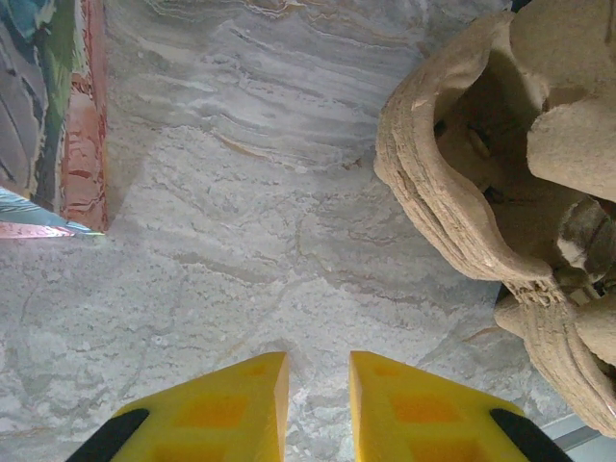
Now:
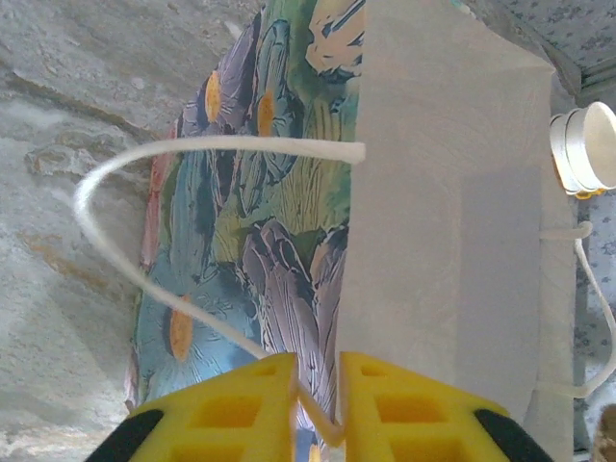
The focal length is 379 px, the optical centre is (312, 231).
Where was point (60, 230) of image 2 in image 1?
out of view
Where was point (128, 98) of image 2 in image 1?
out of view
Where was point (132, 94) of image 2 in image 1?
out of view
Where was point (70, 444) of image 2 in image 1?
out of view
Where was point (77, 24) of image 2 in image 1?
out of view
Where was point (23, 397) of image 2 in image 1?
out of view
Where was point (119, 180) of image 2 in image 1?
out of view
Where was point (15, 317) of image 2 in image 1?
out of view
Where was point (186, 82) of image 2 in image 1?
out of view
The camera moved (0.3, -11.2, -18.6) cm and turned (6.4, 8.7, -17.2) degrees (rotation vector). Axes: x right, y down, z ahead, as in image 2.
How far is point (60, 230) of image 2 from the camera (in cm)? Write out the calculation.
Match in image 1: out of view, so can't triangulate
Depth ~ 28.9 cm
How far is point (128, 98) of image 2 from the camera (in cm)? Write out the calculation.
Match in image 1: out of view, so can't triangulate
Depth ~ 32.0 cm
